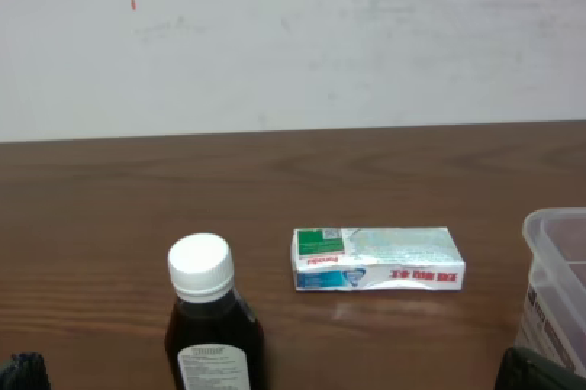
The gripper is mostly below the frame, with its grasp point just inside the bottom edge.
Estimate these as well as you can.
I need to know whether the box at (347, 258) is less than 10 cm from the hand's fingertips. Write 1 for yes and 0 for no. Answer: 0
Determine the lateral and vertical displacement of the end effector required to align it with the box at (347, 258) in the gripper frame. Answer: right by 6.1 cm, then down by 10.8 cm
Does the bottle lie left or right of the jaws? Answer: left
